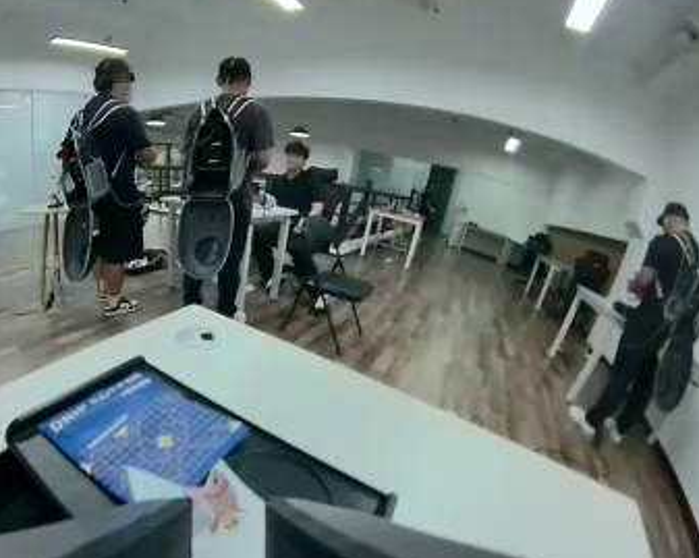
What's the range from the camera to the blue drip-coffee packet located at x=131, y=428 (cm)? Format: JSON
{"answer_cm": 15.8}
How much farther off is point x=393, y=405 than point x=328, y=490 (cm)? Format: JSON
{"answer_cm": 23.2}
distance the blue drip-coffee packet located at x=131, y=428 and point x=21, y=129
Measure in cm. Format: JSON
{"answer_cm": 587.0}
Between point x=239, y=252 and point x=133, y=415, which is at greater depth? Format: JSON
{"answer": "point x=239, y=252"}
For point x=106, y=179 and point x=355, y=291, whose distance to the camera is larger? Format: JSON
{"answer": "point x=355, y=291"}
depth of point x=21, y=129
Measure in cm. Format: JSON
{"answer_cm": 294.1}
